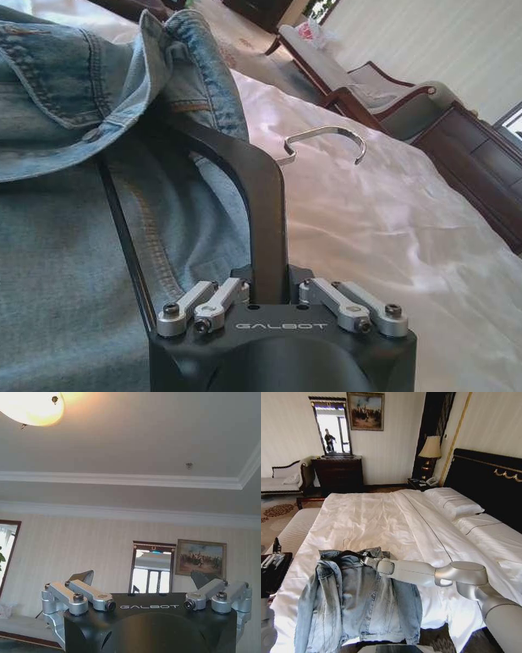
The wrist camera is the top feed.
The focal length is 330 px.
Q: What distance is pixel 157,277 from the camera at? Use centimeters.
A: 26.7 cm
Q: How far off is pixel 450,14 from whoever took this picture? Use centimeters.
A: 314.4 cm
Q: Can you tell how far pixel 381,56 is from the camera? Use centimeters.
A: 359.1 cm
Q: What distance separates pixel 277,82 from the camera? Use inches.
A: 129.1 in
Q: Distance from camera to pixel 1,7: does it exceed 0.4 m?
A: no
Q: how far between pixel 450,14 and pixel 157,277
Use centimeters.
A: 386.4 cm
